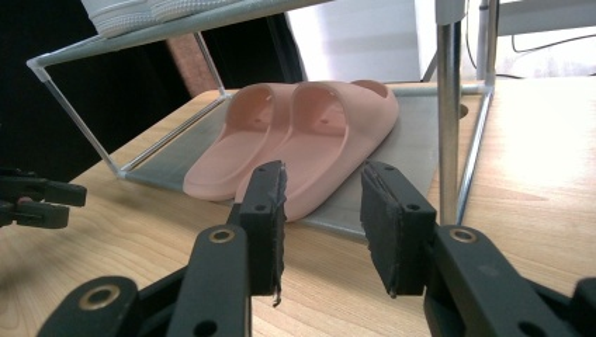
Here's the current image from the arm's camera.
which one is more distant the pink slippers located at <295, 141> or the point at <449, 315>

The pink slippers located at <295, 141>.

What's the distance from my viewpoint to the point at <18, 136>?

40.4 in.

From the camera's point of view, is the point at <564, 90> more than 20 in away?

No.

Depth estimate for the point at <536, 35>, please.

72.1 in.

Which is farther from the spot the photo was taken from, the point at <90, 48> or the point at <187, 59>?

The point at <187, 59>.

